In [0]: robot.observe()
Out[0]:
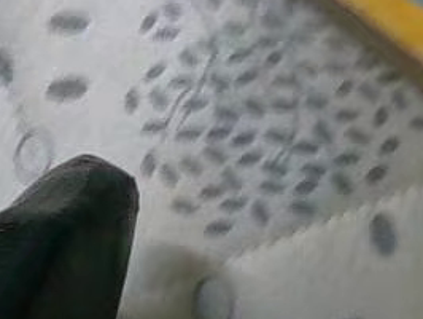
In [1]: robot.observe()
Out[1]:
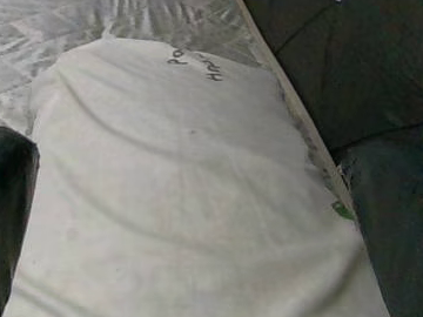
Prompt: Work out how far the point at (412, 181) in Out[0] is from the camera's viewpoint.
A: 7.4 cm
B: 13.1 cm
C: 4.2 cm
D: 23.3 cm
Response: B

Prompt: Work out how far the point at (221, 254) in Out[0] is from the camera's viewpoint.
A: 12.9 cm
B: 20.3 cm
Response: A

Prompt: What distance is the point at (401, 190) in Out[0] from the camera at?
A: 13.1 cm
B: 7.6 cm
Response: A

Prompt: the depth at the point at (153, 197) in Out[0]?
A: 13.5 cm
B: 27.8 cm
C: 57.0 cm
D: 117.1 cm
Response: A

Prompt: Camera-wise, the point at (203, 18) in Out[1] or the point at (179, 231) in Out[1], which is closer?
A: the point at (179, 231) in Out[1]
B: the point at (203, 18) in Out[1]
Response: A

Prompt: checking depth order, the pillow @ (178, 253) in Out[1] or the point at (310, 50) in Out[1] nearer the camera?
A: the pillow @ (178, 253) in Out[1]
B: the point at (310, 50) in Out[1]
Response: A

